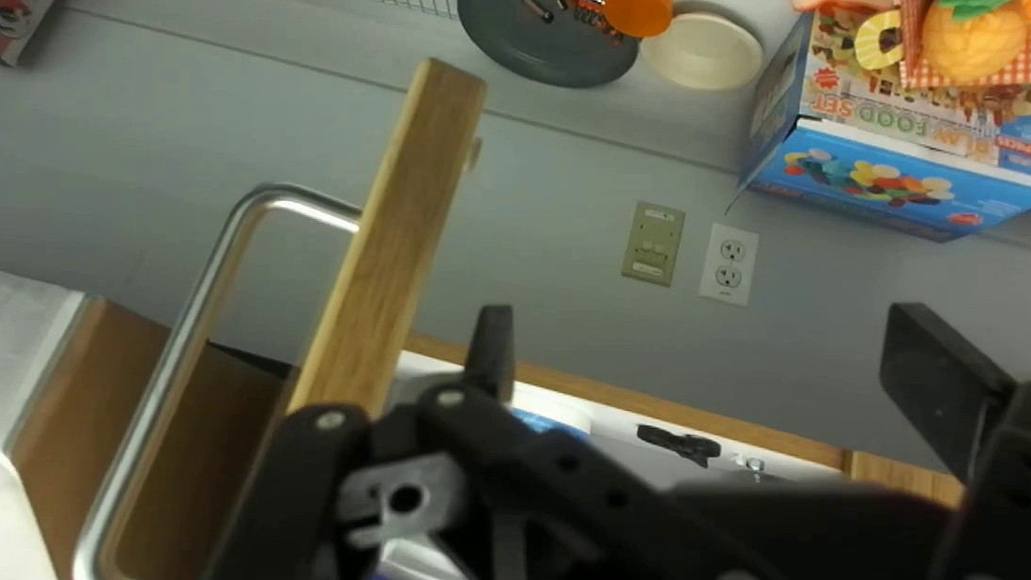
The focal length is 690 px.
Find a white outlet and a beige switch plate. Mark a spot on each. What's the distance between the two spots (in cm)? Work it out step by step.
White outlet: pixel (726, 285), depth: about 97.4 cm
Beige switch plate: pixel (651, 254), depth: about 98.8 cm
Difference across the image: about 11.3 cm
Depth difference = 98.8 - 97.4 = 1.4 cm
Total distance = sqrt(difference across the image^2 + depth difference^2) = sqrt(11.3^2 + 1.4^2) = 11.4 cm
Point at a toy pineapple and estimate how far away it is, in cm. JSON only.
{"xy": [976, 22], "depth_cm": 65.1}
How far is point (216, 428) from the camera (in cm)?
48.6
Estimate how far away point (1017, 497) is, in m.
0.085
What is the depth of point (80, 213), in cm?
98.5
